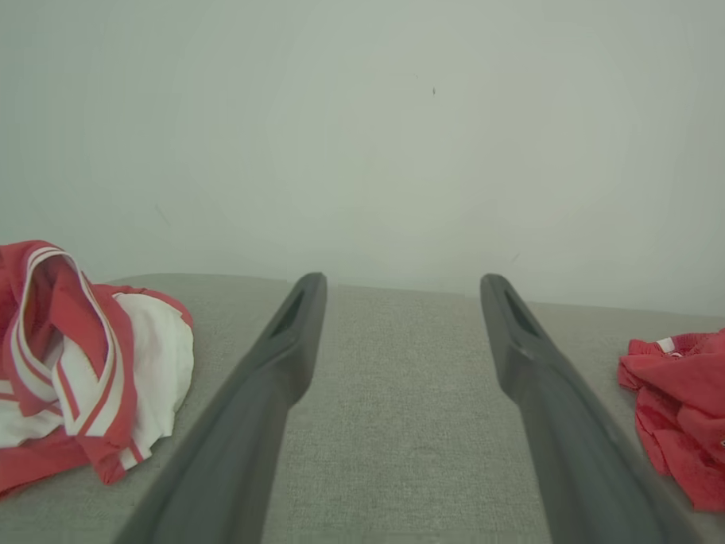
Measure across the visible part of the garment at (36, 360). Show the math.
Real size ≈ 13.9 cm
Edges: (36, 241), (36, 479)
Apparent size = 479 − 241 = 238 px
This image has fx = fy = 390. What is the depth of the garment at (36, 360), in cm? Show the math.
Depth = focal length × real size ÷ apparent size = 390 × 13.9 ÷ 238 = 22.8 cm
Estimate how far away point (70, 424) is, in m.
0.20
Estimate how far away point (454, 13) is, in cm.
52.3
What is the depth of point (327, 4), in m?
0.51
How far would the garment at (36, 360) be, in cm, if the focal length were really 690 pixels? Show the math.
Depth = focal length × real size ÷ apparent size = 690 × 13.9 ÷ 238 = 40.3 cm
